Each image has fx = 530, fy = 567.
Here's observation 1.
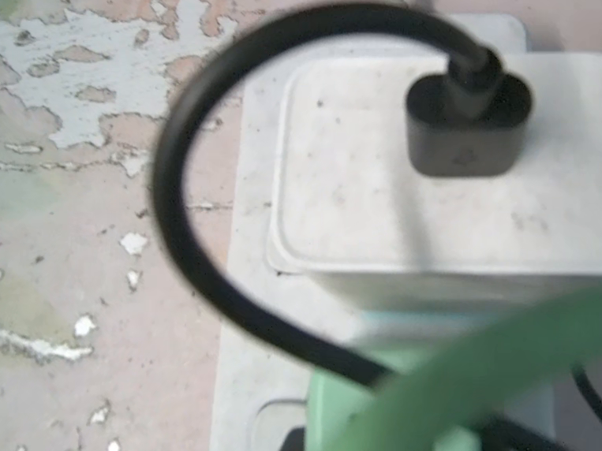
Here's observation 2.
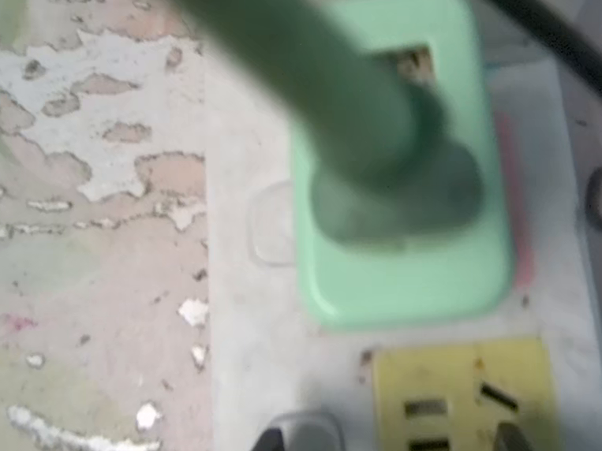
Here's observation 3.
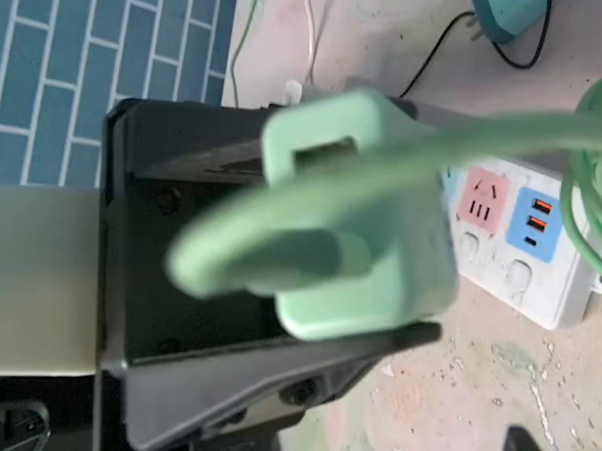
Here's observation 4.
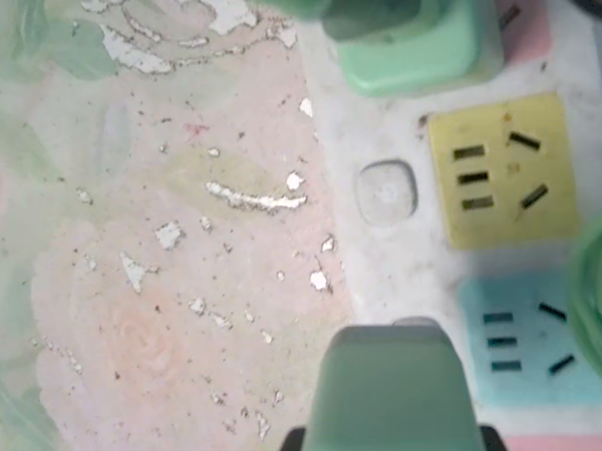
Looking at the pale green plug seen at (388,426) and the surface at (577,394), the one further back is the surface at (577,394).
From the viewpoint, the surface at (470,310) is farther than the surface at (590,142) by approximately 2.5cm.
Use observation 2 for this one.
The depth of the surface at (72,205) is 15.8cm.
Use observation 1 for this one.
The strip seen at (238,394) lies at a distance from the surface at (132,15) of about 12.4cm.
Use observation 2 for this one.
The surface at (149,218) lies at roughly 15.3cm from the camera.
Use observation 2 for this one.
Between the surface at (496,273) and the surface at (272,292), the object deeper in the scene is the surface at (272,292).
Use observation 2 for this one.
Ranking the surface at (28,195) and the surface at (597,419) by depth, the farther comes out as the surface at (28,195).
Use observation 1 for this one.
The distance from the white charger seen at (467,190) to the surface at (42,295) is 14.7cm.
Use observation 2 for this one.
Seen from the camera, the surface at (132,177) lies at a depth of 15.5cm.
